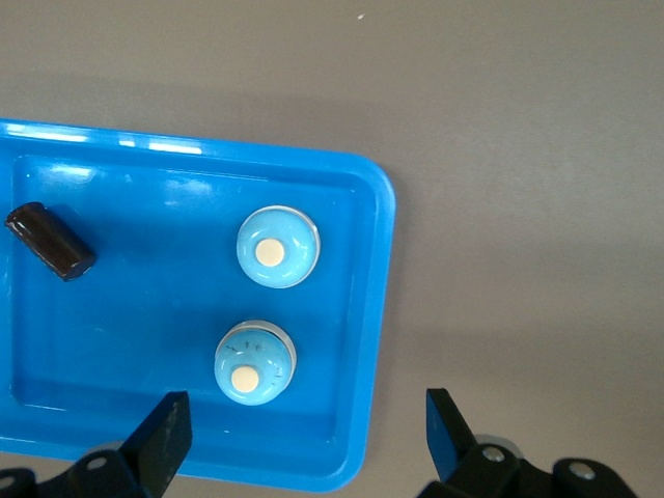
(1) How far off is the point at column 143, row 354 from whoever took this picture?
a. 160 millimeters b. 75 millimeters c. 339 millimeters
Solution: c
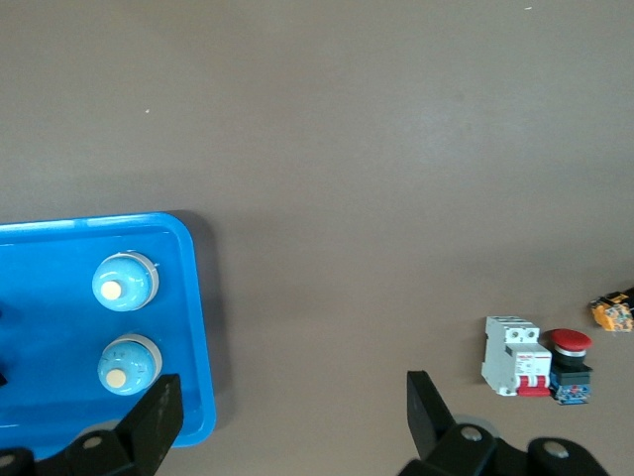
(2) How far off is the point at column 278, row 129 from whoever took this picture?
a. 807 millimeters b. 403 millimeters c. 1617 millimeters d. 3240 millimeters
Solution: b
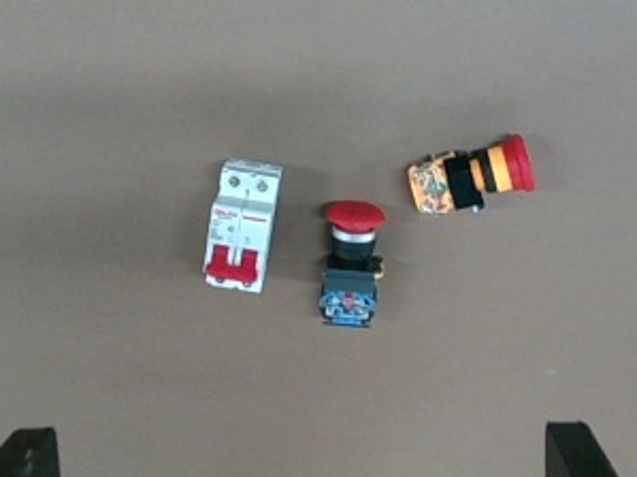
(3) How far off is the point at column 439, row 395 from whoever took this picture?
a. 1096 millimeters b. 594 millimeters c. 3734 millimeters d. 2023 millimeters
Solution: b
